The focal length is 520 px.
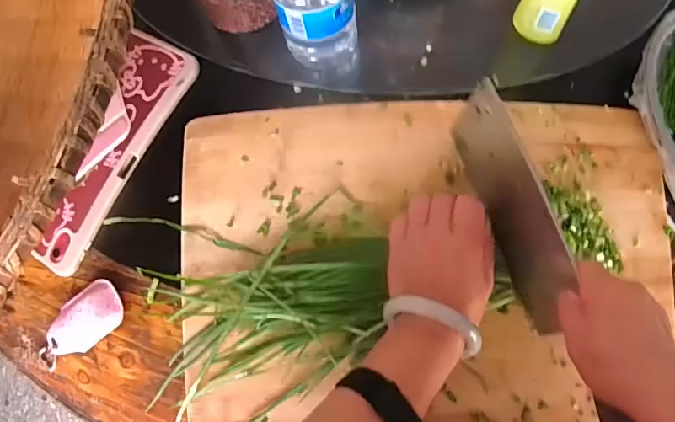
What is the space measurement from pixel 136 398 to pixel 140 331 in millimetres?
64

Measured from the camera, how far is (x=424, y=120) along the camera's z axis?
0.447 meters

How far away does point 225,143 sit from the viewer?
0.456 metres

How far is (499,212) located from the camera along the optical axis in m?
0.396

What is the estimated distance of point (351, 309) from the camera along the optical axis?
1.352 feet

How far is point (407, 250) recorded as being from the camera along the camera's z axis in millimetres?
377

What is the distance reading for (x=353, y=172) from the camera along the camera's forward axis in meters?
0.440

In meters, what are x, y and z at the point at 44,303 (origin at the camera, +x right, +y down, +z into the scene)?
(-0.303, 0.080, 0.467)

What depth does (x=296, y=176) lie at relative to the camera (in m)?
0.443

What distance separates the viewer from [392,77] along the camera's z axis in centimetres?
62.5

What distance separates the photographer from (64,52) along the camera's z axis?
18.76 inches

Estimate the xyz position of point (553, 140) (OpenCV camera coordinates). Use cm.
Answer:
(18.9, -6.8, 43.3)

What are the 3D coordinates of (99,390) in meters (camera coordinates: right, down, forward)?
(-0.235, 0.162, 0.444)

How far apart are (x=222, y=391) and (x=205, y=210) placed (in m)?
0.156
